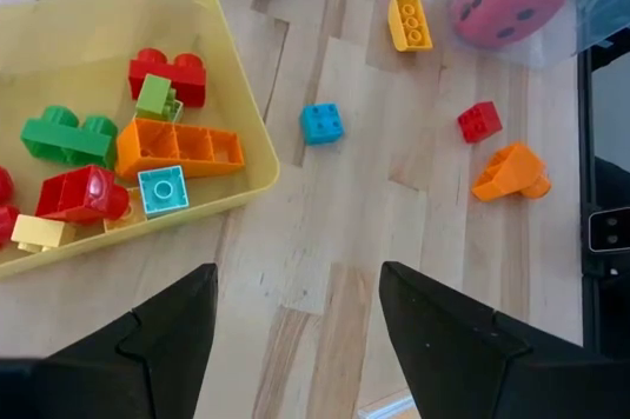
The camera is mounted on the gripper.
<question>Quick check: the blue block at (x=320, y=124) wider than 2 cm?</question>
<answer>yes</answer>
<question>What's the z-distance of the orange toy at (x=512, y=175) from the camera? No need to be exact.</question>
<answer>about 37 cm</answer>
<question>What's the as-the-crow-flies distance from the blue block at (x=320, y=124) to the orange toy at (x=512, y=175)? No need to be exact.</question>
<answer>about 20 cm</answer>
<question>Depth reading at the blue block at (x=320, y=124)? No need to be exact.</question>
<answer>about 36 cm</answer>
